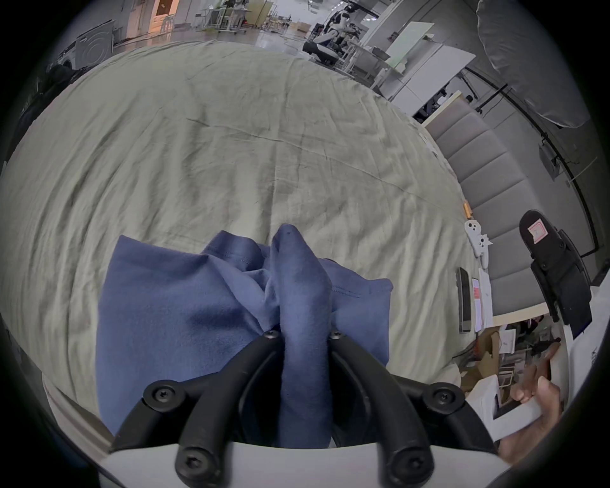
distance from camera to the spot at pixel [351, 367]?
65mm
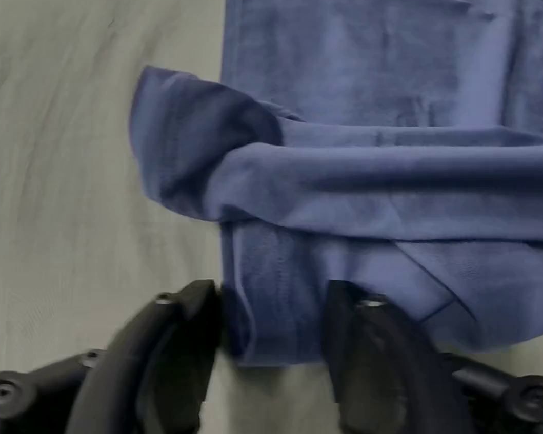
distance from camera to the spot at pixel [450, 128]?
148mm
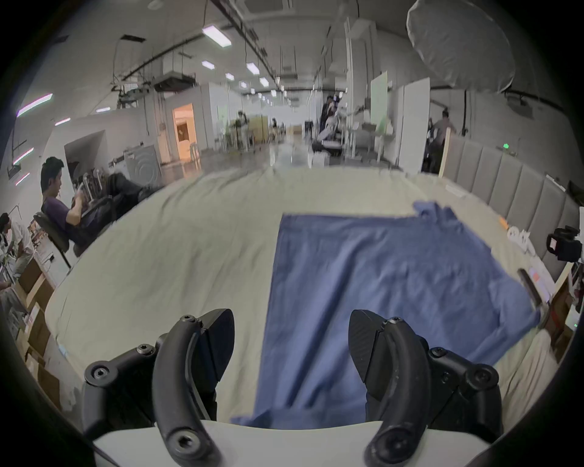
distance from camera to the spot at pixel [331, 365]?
176mm
